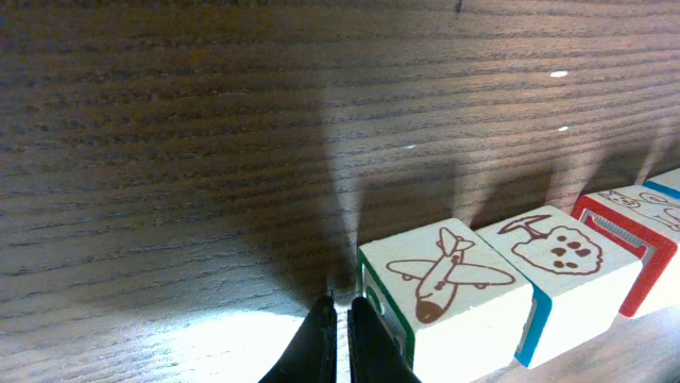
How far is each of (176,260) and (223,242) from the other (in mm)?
10

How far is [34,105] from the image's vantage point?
53 mm

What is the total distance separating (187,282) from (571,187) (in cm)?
12.0

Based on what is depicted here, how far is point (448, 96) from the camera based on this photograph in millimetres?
80

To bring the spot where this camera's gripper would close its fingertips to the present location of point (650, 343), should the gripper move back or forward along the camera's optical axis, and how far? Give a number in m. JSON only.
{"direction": "forward", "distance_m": 0.143}

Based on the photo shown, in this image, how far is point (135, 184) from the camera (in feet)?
0.208

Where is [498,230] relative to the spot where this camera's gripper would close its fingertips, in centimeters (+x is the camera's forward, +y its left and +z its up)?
(0.6, -4.7, 2.2)

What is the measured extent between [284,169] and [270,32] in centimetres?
2.7

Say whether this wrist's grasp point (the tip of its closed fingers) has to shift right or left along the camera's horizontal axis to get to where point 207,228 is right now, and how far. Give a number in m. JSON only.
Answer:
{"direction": "left", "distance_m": 0.028}

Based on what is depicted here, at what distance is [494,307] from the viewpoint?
7.6cm

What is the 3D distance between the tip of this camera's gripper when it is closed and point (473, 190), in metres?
0.051

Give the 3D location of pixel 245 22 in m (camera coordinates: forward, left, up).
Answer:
(0.058, 0.016, 0.028)

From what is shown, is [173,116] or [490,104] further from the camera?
[490,104]

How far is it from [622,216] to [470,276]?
0.064m

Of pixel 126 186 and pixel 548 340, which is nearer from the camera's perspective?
pixel 126 186

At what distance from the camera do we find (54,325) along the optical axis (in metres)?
0.070

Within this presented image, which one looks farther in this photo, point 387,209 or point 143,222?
point 387,209

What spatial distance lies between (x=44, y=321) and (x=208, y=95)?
0.058m

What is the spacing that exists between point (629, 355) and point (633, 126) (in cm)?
21.0

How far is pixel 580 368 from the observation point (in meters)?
0.210

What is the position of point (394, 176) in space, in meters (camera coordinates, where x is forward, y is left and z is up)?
(0.085, -0.013, 0.004)

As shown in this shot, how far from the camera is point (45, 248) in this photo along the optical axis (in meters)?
0.063

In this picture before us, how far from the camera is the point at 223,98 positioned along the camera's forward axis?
62 millimetres

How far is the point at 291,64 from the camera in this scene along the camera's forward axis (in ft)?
0.209

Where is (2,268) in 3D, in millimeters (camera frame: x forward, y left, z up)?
(62, 62, -14)
